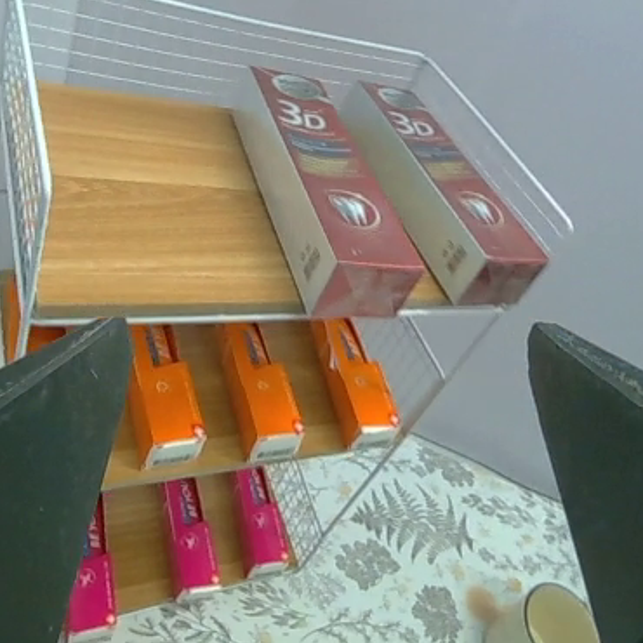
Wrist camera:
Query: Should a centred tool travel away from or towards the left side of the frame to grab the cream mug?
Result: away from
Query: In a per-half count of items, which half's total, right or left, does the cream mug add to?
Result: right
